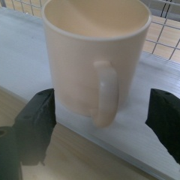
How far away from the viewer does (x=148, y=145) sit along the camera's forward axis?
0.488 feet

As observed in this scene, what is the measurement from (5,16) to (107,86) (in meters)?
0.30

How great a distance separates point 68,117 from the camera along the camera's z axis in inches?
6.46

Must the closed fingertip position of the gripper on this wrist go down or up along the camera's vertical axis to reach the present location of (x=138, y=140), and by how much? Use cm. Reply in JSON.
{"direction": "down", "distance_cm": 4.1}

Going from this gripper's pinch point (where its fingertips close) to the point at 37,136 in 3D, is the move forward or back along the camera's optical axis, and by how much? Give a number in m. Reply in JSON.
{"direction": "back", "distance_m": 0.040}

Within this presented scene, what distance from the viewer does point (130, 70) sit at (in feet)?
0.43

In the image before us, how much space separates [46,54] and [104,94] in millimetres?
161

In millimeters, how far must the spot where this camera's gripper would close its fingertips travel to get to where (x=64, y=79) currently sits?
38

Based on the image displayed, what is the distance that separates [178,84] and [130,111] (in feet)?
0.26

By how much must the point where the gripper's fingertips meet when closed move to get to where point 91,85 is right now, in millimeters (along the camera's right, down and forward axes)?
(-6, -10, 15)

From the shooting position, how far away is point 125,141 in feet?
0.49

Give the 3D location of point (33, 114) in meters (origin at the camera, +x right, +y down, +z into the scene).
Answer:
(-0.025, 0.011, 0.073)

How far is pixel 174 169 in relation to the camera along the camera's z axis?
5.38 inches

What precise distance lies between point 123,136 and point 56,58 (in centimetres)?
9.3

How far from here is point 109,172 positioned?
0.15m

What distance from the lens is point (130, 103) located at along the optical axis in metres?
0.18

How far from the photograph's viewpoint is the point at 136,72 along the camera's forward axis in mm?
212

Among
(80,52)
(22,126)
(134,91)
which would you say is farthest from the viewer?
(134,91)

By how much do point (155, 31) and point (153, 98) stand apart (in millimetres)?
256

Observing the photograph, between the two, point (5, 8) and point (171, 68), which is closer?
point (171, 68)

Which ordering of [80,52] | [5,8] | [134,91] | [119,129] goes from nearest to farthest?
[80,52] → [119,129] → [134,91] → [5,8]

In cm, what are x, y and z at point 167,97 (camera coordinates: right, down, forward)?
(4.2, 0.4, 9.0)

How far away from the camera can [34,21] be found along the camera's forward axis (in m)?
0.30

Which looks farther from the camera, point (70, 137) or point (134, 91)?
point (134, 91)

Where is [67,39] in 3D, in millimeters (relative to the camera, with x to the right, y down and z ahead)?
(-14, -32, 103)

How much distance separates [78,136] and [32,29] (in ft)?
0.67

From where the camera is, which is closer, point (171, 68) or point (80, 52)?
point (80, 52)
